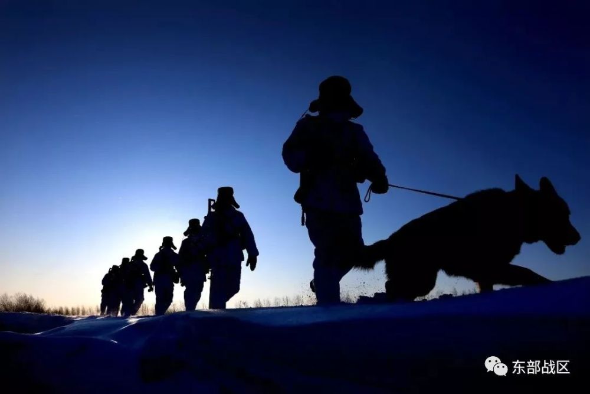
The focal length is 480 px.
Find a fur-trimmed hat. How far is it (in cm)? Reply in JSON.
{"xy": [336, 97], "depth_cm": 333.5}
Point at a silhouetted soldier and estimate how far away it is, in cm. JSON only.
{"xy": [332, 182], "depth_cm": 320.9}
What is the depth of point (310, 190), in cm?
322.5
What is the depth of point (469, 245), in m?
3.640
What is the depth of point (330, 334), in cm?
148.9
